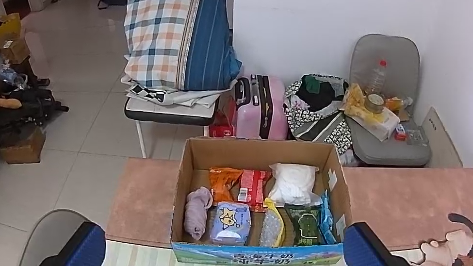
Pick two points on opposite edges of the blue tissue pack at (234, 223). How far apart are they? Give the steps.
Physical size ≈ 7.9 cm
Opposite edges: (210, 223), (251, 224)
Size in pixels = √((251 - 210)² + (224 - 223)²) = 41 px
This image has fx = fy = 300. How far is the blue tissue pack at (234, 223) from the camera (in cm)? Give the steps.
Depth = focal length · physical size / size in pixels = 300 · 7.9 / 41 = 57.8 cm
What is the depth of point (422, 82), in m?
1.206
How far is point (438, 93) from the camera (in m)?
1.070
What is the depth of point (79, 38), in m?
2.675
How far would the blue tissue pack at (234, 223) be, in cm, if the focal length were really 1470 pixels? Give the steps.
Depth = focal length · physical size / size in pixels = 1470 · 7.9 / 41 = 283.2 cm
